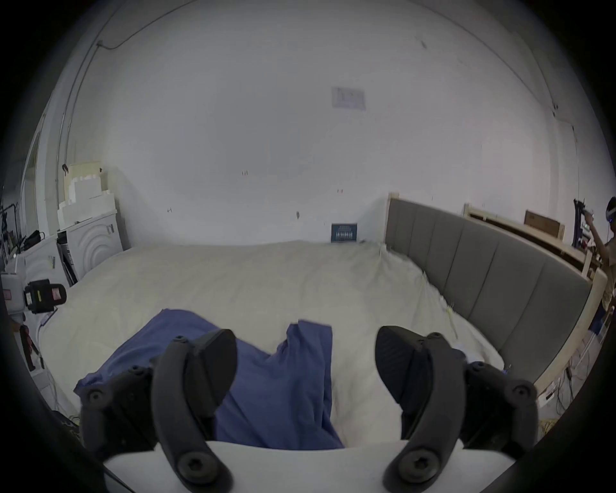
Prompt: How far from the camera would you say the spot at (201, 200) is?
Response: 110.5 centimetres

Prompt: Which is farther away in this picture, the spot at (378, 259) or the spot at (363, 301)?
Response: the spot at (378, 259)

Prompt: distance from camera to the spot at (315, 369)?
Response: 35.4 centimetres

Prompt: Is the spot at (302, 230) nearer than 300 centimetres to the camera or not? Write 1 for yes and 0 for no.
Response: 1

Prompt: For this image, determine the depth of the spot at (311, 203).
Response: 115.8 centimetres

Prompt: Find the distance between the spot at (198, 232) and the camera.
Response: 117.6 centimetres

